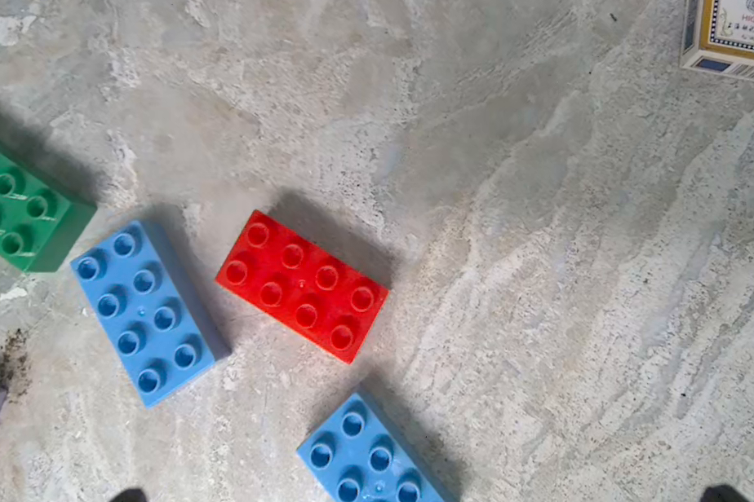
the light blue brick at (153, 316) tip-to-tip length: 2.4 inches
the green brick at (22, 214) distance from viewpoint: 8.7 inches
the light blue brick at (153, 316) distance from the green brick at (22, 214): 2.7 inches
